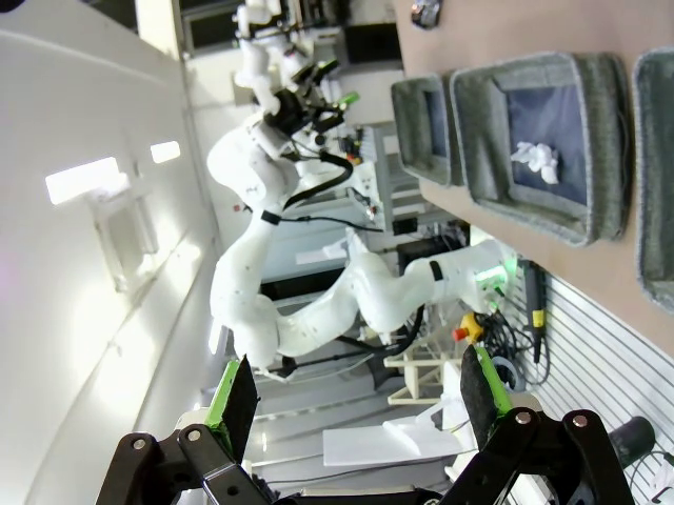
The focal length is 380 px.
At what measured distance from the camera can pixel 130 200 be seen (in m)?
3.150

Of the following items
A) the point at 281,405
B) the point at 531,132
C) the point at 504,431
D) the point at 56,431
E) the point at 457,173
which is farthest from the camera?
the point at 281,405

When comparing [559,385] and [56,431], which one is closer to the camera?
[559,385]

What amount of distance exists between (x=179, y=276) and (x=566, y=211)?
424.3 cm

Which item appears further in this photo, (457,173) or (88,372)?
(88,372)

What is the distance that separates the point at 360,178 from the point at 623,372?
71.72 inches

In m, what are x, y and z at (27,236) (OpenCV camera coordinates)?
(-1.738, -0.147, 1.674)

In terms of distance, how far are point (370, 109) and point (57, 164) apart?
3.719 meters

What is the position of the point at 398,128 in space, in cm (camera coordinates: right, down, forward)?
(15.2, -32.8, 90.6)

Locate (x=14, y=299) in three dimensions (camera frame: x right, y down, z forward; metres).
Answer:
(-1.644, 0.189, 1.467)

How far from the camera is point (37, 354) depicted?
61.16 inches

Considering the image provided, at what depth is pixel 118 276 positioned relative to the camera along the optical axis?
269.8cm

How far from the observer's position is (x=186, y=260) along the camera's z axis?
14.857ft

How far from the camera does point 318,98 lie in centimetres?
68.0

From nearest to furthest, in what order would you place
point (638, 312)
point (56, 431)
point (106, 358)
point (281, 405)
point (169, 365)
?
point (638, 312) < point (56, 431) < point (106, 358) < point (169, 365) < point (281, 405)

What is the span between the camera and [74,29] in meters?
2.254

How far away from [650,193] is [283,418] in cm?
403.1

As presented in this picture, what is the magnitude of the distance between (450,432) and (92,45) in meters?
3.903

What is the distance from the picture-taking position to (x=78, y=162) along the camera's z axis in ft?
7.693

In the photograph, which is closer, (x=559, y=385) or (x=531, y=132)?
(x=531, y=132)

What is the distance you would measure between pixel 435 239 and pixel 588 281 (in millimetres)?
2674

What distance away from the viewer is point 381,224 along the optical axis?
2.179 meters

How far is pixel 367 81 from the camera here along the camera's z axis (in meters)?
4.554
